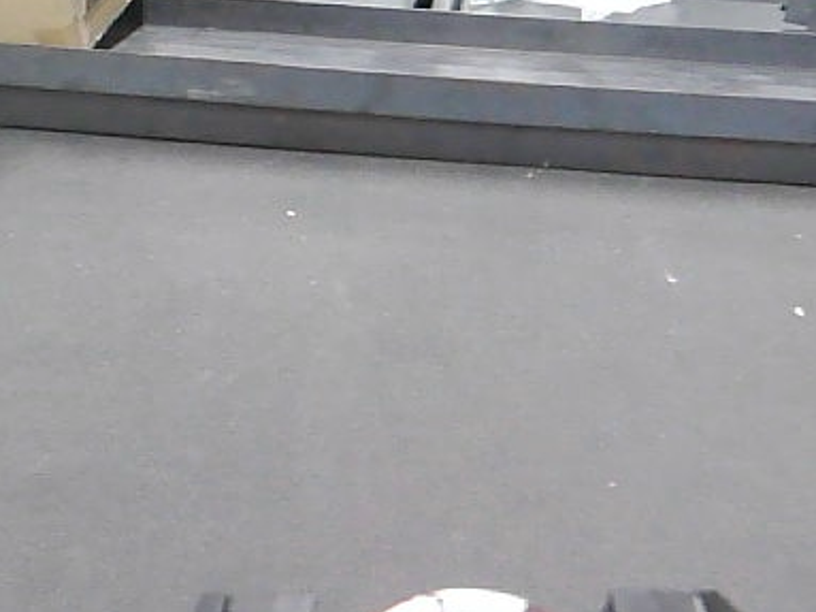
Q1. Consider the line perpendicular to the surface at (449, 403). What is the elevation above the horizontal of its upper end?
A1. roughly 90°

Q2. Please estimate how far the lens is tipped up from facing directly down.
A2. roughly 56°

